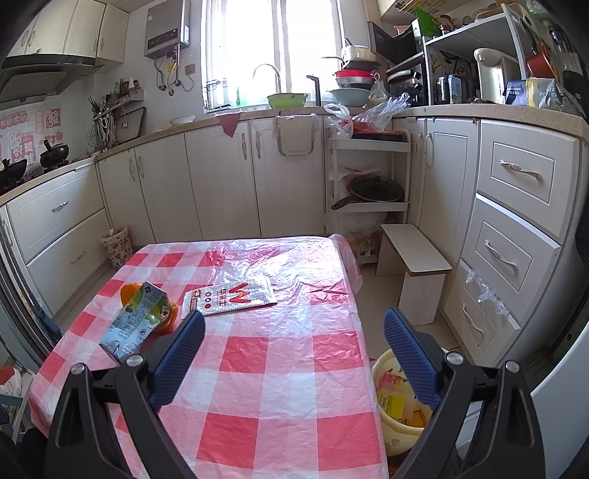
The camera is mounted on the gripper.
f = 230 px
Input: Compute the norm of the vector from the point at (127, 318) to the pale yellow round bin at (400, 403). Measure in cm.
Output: 57.3 centimetres
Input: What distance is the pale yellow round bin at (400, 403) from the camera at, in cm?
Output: 40.0 centimetres
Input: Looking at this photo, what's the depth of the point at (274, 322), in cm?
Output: 29.8 centimetres
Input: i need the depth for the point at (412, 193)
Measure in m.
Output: 0.951 metres
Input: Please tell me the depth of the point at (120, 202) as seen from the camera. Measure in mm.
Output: 1218 millimetres
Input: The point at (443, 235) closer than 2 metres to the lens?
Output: yes
